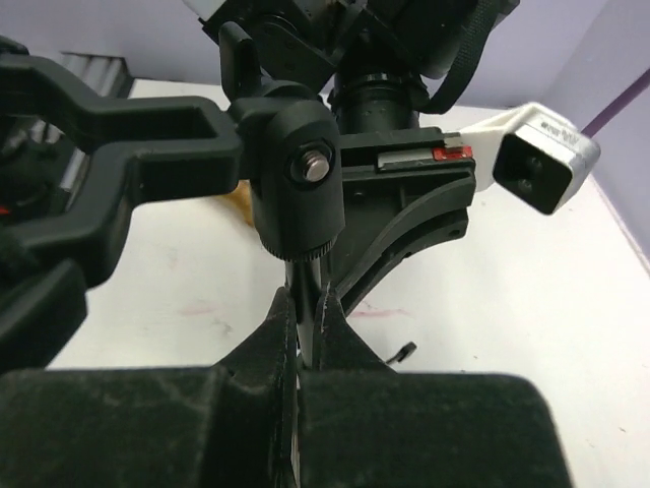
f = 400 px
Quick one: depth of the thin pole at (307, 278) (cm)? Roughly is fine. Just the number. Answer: 12
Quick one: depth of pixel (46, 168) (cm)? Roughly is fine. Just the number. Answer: 47
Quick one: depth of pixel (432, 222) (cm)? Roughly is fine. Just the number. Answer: 23
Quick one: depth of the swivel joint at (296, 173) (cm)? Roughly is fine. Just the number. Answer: 10
